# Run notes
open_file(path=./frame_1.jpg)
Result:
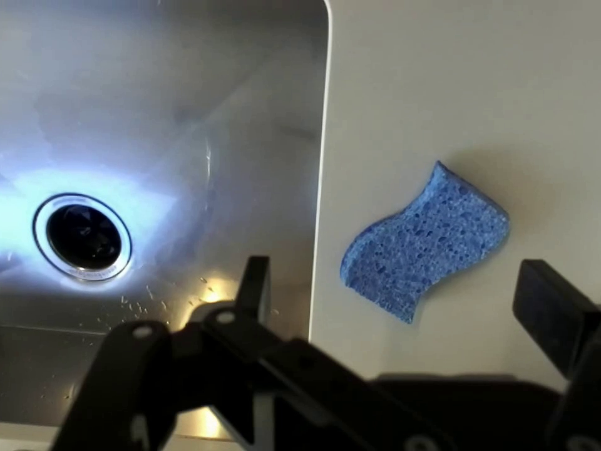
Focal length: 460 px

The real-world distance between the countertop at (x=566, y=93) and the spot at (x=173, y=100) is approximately thirty-five centimetres.
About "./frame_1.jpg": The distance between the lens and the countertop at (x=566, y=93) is twenty-nine centimetres.
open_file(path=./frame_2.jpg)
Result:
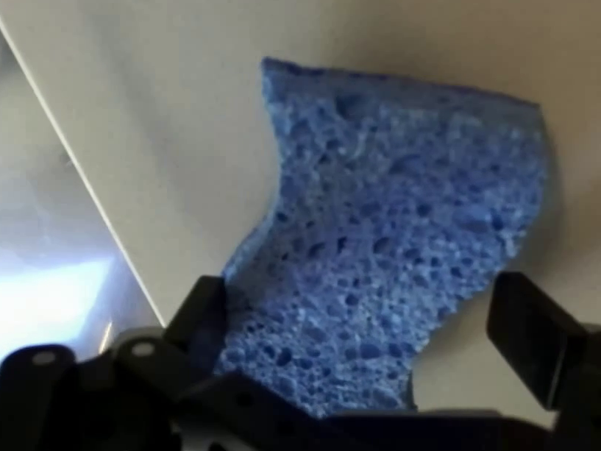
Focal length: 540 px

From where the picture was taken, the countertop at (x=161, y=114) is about fourteen centimetres away.
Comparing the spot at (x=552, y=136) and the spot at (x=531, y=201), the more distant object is the spot at (x=552, y=136).
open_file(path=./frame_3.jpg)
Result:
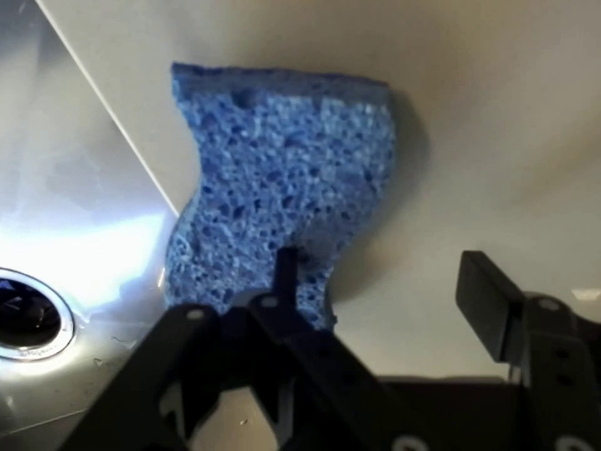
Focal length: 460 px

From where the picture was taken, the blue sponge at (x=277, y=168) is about fifteen centimetres away.
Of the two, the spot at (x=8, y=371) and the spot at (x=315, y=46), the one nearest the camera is the spot at (x=315, y=46).
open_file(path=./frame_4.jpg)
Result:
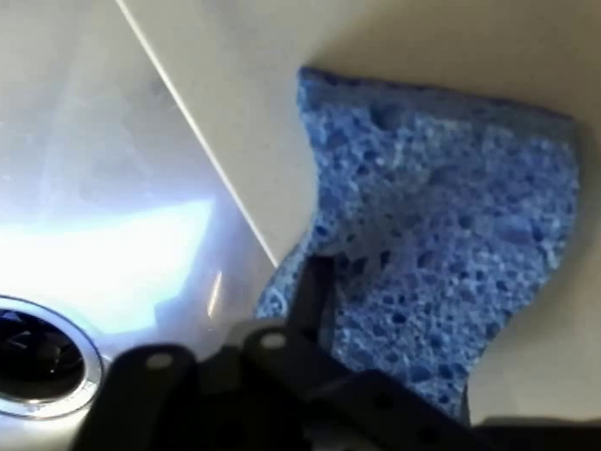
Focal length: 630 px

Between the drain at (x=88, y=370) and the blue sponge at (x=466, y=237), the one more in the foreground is the blue sponge.
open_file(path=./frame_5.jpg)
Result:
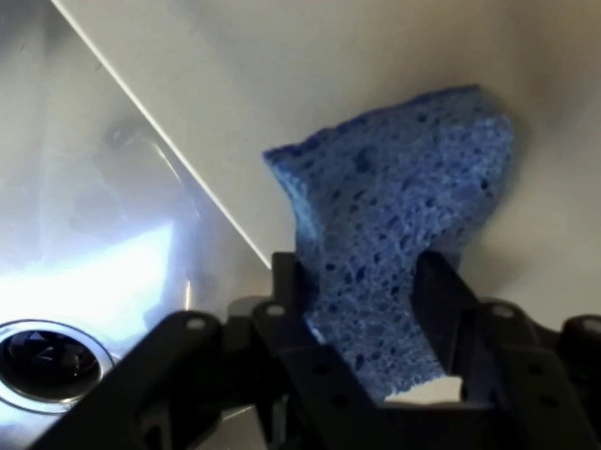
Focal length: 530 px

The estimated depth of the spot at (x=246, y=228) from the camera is seventeen centimetres.
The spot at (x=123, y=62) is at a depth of fourteen centimetres.
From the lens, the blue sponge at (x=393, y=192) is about fifteen centimetres away.
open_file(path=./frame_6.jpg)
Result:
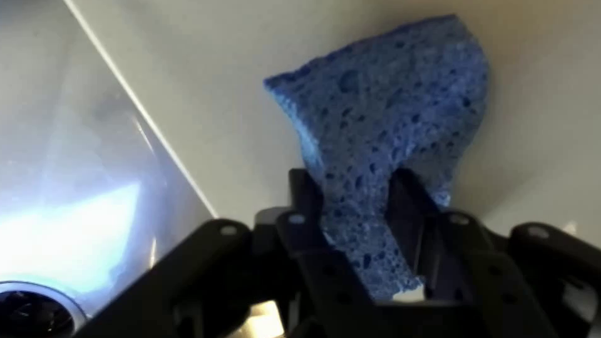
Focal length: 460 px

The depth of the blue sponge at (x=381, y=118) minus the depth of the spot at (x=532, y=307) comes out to five centimetres.
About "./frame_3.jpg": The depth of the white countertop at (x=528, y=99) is sixteen centimetres.
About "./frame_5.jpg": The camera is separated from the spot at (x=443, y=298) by fourteen centimetres.
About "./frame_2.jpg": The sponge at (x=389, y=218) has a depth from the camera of thirteen centimetres.
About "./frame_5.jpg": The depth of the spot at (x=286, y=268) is fifteen centimetres.
